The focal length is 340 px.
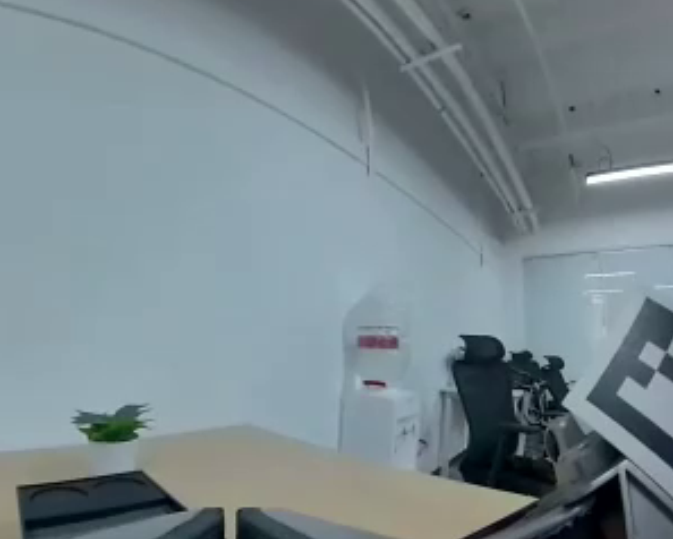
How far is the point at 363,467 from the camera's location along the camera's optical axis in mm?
745

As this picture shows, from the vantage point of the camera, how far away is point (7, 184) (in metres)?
0.623

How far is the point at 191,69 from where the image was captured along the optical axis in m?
1.189

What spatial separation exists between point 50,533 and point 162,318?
75.8cm

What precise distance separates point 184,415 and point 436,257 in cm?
227.2

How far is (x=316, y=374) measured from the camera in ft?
4.762

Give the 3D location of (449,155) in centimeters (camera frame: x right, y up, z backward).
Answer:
(114.1, 113.6, -355.5)

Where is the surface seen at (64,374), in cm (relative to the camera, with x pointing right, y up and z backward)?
(-68.0, -25.0, -65.6)

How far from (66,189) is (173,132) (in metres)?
0.437

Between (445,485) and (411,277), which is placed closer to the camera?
(445,485)

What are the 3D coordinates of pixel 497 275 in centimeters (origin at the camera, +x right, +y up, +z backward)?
(199.8, -2.4, -439.1)

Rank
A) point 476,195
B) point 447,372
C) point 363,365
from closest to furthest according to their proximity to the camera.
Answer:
point 363,365
point 447,372
point 476,195

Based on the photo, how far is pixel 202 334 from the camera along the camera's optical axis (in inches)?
40.48

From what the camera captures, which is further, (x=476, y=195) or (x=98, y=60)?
(x=476, y=195)

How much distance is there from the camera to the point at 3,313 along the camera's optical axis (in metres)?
0.562

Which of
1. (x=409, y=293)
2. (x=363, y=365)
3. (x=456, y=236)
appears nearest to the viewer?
(x=363, y=365)

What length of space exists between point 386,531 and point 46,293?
0.921 metres

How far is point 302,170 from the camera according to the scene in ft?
5.224

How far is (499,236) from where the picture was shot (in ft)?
15.883

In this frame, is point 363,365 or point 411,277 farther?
point 411,277

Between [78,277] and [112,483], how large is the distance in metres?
0.620

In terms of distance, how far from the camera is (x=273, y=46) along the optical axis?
1626mm

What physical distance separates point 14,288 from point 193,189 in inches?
25.91
